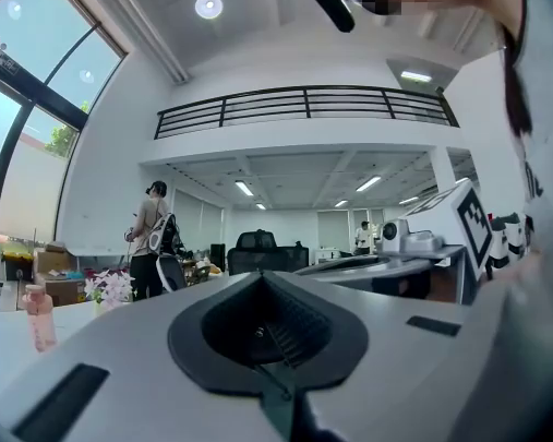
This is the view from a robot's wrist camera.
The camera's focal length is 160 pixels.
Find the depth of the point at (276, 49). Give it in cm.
219.2 cm.
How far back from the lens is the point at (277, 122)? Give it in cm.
202.4 cm.
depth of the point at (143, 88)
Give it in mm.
1878 mm.
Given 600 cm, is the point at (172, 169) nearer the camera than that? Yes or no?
Yes.
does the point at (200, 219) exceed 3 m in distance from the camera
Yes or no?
Yes.
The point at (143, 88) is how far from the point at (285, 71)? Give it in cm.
276.1 cm.
